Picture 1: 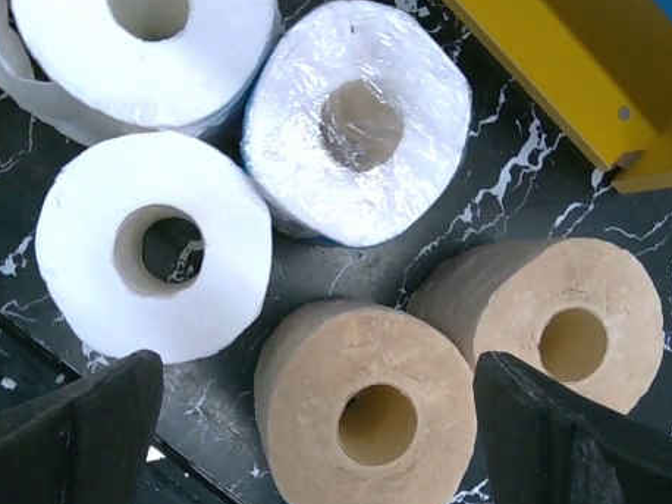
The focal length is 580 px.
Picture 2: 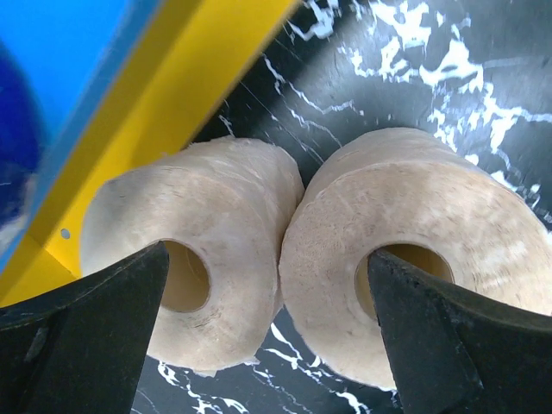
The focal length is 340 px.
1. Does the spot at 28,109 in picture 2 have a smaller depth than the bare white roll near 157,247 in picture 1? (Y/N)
Y
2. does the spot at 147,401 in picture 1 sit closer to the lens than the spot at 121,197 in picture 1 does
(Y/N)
Y
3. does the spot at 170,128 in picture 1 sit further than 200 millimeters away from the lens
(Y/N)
Y
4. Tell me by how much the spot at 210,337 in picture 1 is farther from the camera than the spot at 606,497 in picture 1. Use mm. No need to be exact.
190 millimeters
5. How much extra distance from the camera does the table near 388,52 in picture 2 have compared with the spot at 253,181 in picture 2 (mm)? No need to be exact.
42 millimeters
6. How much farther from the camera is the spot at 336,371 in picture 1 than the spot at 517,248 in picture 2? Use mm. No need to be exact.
150 millimeters
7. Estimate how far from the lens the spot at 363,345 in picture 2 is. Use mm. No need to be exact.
152 millimeters
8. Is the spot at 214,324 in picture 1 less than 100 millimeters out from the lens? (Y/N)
N
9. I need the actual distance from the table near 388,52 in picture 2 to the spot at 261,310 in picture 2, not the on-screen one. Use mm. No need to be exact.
170 millimeters
